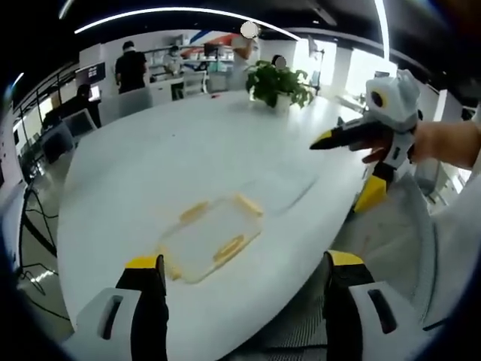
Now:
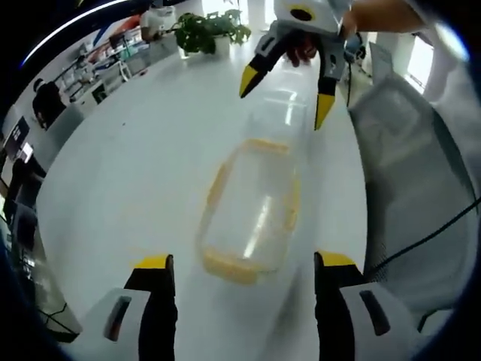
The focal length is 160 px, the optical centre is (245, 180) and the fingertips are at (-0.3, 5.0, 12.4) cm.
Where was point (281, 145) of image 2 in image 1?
[257, 211]
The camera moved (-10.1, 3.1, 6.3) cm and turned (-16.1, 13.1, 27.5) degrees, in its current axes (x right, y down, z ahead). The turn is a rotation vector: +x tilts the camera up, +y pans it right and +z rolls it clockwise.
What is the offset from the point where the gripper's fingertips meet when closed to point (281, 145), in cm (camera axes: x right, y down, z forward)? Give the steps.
In image 1: (257, 211)
Lens distortion: small
With the camera's turn undone = (257, 211) rotated by (16.1, -13.1, -27.5) degrees = (224, 167)
Disparity in x = 224 - 281 = -57 px
Pixels from centre = 224 - 245 = -21 px
Depth = (focal length * move right - pixels from centre * move ahead) / disparity = (160 * (-10.1) - (-21) * 6.3) / (-57) = (-1616 - (-132.3)) / (-57) = -1483.7 / (-57) = 26.0 cm
Right of the camera: about 6.2 cm
Down from the camera: about -6.0 cm
From the fingertips = (right, down, depth) - fingertips = (6.2, -6.0, 26.0) - (-0.3, 5.0, 12.4) = (6.5, -11.0, 13.6) cm
Between the fingers? no
